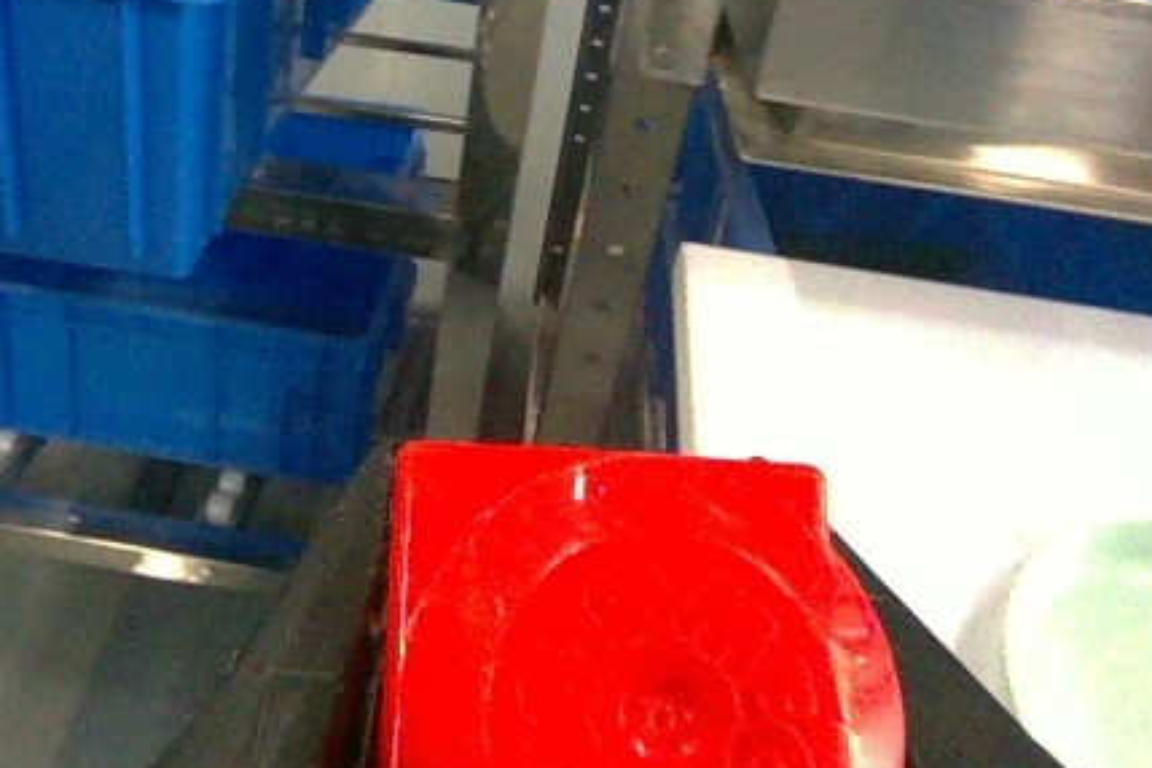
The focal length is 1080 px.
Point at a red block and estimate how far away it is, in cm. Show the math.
Position in the image: (640, 661)
Opposite edges: (387, 652), (894, 677)
Span in pixels = sqrt((894 - 387)^2 + (677 - 652)^2) = 508 px
Physical span: about 3.2 cm
Depth = focal length * physical span / span in pixels = 1080 * 3.2 / 508 = 6.8 cm
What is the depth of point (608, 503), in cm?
7.1
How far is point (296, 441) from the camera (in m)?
1.033
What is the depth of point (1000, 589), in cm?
42.3
